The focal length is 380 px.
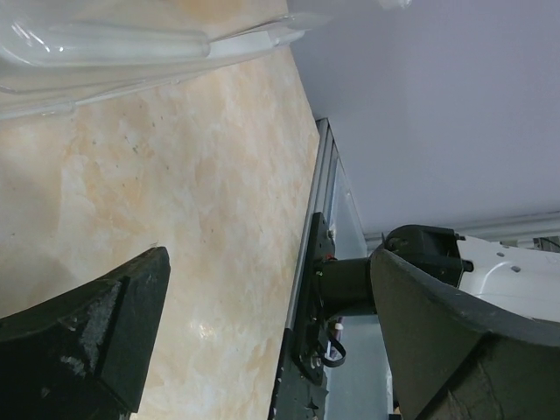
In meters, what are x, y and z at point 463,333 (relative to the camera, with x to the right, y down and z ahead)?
(0.038, 0.026, 0.079)

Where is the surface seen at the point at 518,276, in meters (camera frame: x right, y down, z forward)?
(0.214, 0.059, 0.344)

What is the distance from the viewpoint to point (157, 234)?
0.668 feet

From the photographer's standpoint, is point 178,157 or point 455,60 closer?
point 178,157

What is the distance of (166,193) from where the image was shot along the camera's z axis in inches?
8.51

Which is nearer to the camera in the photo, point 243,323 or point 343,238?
point 243,323

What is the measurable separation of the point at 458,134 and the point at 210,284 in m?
0.536

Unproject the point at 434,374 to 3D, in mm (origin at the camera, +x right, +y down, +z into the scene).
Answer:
(37, 40, 93)

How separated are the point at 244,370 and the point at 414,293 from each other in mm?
199

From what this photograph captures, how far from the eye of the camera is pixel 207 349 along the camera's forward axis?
232mm

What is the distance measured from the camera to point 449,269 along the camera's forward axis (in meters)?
0.346

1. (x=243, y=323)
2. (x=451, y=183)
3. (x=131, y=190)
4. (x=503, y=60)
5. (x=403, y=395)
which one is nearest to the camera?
(x=403, y=395)

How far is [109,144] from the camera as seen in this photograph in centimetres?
18.1

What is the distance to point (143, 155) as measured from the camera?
0.202 meters

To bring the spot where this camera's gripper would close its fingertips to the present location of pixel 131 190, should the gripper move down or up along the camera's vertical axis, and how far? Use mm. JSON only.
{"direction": "up", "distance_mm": 29}

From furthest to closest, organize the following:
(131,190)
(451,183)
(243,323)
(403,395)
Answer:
(451,183)
(243,323)
(131,190)
(403,395)

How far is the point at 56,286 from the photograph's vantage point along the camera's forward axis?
0.144 m

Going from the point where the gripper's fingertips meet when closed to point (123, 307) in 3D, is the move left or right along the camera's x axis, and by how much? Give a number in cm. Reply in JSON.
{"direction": "left", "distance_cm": 3.8}

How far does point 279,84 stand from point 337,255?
10.04 inches

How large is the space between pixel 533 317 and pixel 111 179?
37.6 cm

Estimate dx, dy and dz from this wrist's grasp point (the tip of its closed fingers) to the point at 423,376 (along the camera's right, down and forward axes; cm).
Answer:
(4.3, 2.4, -5.0)

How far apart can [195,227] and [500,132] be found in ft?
1.859

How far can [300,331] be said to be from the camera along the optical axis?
1.193ft

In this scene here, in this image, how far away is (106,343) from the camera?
92 mm

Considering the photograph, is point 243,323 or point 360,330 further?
point 360,330

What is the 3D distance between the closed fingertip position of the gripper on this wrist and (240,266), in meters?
0.142

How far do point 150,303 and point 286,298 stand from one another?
250 mm
